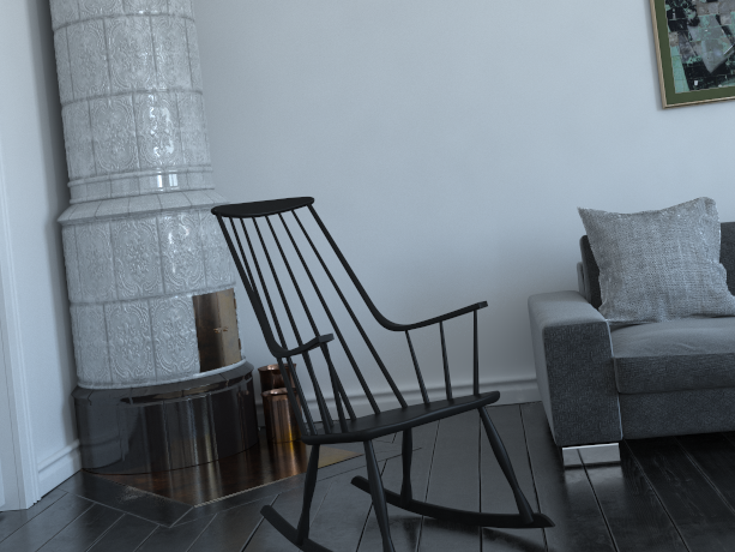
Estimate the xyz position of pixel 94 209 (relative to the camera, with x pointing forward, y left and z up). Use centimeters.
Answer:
(421, 109, 27)

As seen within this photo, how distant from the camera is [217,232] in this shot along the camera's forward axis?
4.38 metres

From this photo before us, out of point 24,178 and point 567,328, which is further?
point 24,178

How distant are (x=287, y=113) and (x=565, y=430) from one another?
6.54ft

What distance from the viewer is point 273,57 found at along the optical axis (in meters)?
4.74

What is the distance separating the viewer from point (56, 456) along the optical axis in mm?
4198

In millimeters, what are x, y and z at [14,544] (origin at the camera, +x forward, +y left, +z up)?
(3468, 1130, -853)

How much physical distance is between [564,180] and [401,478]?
5.35 feet

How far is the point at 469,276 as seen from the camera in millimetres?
4736

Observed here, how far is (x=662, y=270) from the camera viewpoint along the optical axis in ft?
13.0

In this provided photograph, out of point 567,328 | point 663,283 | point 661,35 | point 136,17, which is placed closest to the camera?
point 567,328

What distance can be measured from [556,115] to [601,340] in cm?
142

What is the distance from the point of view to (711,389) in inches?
139

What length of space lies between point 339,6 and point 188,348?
1.67m

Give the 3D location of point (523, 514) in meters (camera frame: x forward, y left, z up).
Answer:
(2.96, -0.43, -0.65)

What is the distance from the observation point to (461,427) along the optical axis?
14.4 feet

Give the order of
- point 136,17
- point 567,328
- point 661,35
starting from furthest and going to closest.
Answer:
point 661,35
point 136,17
point 567,328

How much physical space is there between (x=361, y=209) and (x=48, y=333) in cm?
145

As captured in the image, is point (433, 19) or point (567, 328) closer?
point (567, 328)

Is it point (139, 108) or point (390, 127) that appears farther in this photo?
point (390, 127)

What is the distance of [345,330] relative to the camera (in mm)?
4813

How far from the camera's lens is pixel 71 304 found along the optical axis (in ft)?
14.4

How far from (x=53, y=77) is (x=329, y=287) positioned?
1528 millimetres
